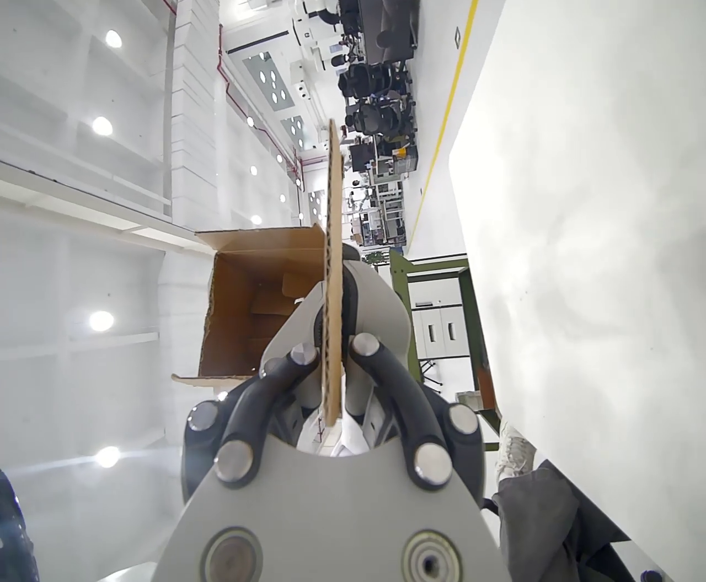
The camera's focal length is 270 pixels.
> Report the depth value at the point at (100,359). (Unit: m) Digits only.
3.160
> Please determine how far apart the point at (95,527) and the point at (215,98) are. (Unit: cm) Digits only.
692.3
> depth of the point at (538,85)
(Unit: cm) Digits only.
26.0
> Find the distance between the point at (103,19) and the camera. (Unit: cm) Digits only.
330.1
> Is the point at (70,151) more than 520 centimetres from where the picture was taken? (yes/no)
No.
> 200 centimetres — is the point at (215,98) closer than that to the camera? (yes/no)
No.
